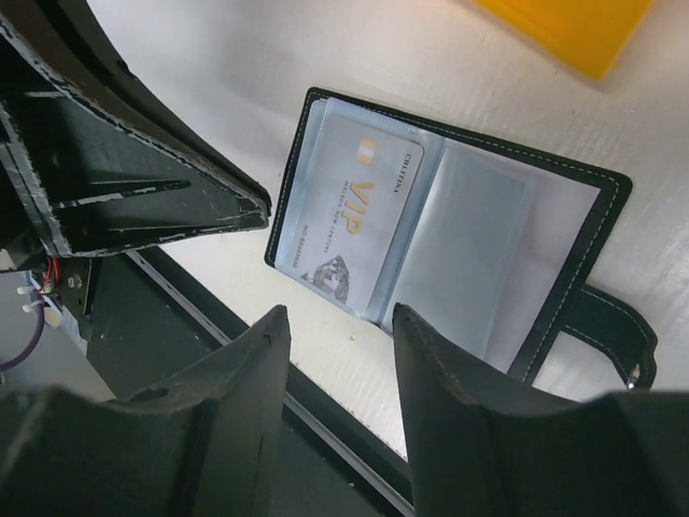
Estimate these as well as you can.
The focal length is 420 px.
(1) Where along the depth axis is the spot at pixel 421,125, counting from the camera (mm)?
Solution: 192 mm
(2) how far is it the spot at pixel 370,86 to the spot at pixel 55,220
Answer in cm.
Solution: 14.8 cm
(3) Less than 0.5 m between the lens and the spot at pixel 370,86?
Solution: yes
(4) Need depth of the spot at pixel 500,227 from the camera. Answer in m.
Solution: 0.178 m
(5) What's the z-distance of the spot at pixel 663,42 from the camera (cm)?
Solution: 14.0 cm
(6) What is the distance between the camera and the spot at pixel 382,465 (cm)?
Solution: 23.1 cm
